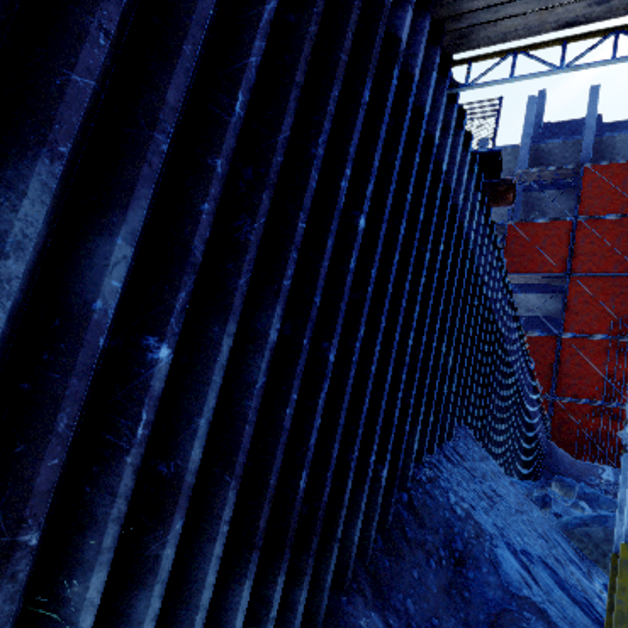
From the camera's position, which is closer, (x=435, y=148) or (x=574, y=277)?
(x=435, y=148)

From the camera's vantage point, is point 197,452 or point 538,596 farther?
point 538,596

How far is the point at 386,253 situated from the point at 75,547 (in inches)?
173

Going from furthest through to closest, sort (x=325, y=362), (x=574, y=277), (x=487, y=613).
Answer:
1. (x=574, y=277)
2. (x=487, y=613)
3. (x=325, y=362)

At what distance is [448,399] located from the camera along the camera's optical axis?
8701 mm

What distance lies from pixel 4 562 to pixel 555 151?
47964mm

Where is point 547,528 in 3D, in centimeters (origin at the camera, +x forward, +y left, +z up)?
(890, -362, -344)

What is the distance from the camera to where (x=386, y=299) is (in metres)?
5.86

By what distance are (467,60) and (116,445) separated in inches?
265

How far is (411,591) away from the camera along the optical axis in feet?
19.1

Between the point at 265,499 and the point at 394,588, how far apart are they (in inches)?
110

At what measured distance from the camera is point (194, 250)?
3037 millimetres

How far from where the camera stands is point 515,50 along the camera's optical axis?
716cm

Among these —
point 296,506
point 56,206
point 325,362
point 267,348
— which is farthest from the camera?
point 325,362

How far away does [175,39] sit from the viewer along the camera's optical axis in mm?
2901

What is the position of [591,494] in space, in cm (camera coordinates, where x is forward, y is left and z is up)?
(2105, -1003, -677)

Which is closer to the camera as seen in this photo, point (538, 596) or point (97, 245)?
point (97, 245)

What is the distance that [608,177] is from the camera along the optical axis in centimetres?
3829

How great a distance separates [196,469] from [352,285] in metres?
2.73

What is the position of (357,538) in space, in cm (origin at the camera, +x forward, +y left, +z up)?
(551, -42, -233)

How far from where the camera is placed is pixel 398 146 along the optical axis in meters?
5.94

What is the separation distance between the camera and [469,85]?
7.22 metres

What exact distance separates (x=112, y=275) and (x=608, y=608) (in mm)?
4625
